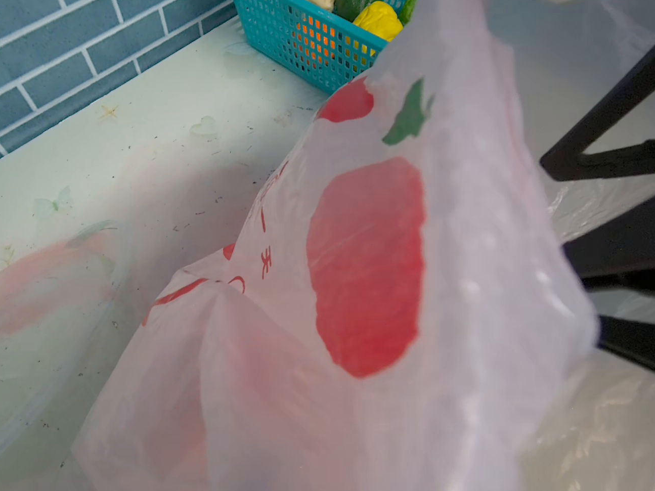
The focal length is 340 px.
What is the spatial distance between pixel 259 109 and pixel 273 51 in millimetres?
87

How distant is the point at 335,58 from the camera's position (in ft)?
1.291

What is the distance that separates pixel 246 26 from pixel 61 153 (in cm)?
28.9

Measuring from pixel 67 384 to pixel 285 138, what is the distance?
12.90 inches

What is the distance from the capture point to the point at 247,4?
429mm

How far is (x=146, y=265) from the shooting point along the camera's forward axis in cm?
30.9

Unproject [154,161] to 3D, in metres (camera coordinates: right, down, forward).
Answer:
(-0.205, -0.092, 0.373)

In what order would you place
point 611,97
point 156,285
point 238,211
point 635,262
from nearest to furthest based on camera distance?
point 635,262 → point 611,97 → point 156,285 → point 238,211

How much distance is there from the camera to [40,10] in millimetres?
349

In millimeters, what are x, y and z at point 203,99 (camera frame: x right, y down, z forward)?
(-166, -178, 431)

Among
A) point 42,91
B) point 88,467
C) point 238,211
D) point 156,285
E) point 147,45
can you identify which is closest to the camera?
point 88,467

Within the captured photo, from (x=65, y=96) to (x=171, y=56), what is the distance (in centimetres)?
15.5

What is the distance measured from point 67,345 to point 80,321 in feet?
0.071

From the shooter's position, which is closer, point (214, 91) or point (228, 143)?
point (228, 143)

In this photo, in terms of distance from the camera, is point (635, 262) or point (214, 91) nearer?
point (635, 262)

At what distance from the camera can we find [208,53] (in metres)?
0.479

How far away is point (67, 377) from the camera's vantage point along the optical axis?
0.250 meters

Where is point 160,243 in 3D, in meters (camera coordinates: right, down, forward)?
(-0.172, -0.001, 0.323)

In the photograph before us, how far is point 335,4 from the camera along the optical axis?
1.608 feet

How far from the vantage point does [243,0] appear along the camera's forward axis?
428 millimetres

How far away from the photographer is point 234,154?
1.287 feet

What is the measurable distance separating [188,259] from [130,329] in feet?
0.264
